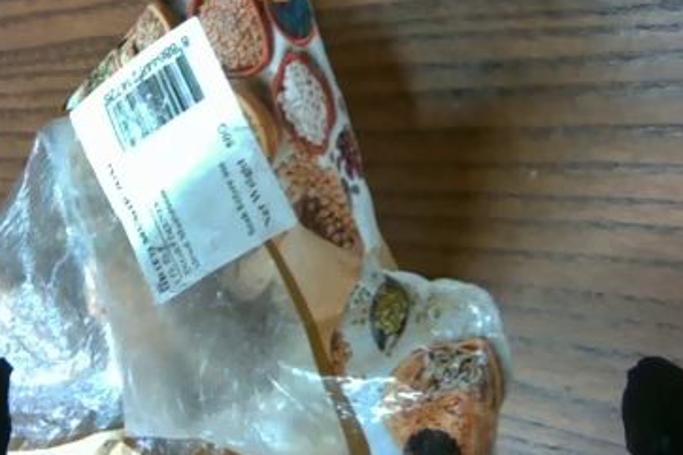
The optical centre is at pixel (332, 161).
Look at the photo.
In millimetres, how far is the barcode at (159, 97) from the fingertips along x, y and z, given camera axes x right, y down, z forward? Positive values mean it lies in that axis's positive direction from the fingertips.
(-36, -48, 34)

